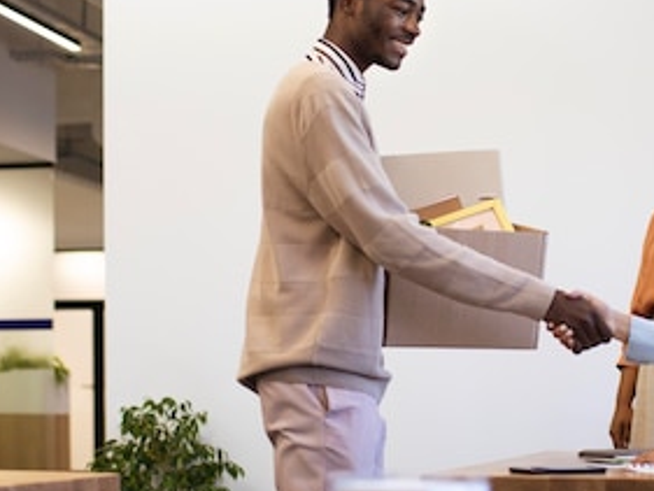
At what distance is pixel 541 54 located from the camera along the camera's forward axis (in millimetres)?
5895

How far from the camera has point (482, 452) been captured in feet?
19.4

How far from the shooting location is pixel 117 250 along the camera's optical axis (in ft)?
20.7

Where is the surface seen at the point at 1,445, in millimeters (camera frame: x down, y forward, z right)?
(1621, 13688, -2638)

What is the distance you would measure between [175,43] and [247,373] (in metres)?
3.56

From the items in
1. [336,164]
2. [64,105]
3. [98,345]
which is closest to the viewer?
[336,164]

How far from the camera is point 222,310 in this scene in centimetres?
620

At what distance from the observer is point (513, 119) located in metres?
5.91

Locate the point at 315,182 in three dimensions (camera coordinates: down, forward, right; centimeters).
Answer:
(-11, 291, -2)

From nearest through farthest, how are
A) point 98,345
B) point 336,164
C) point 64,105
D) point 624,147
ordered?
point 336,164, point 624,147, point 64,105, point 98,345

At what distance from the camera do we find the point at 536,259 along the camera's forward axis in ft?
10.4

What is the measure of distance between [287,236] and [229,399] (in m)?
3.28

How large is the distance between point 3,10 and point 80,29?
2774 mm

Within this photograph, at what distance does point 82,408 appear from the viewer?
18.4 metres

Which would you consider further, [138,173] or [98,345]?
[98,345]

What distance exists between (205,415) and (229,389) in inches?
5.0

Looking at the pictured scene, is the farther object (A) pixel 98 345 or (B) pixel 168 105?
(A) pixel 98 345

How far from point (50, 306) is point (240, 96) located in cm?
723

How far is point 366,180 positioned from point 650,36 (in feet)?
10.3

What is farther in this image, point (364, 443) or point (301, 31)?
point (301, 31)

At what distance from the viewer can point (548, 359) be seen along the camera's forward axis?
5.84 metres

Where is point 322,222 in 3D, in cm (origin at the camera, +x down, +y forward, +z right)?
(-4, 298, -1)

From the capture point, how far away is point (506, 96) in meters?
5.93
